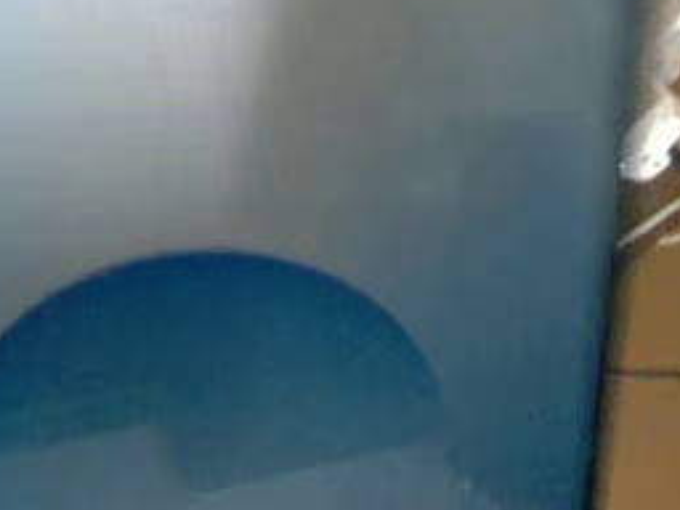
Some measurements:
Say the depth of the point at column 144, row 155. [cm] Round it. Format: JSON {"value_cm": 6}
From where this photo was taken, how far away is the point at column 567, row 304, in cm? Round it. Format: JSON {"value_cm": 7}
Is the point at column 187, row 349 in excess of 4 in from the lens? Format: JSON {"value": false}
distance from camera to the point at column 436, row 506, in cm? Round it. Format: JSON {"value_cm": 8}
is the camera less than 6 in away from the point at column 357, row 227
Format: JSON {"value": true}
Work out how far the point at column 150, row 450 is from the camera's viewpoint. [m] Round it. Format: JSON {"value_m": 0.07}
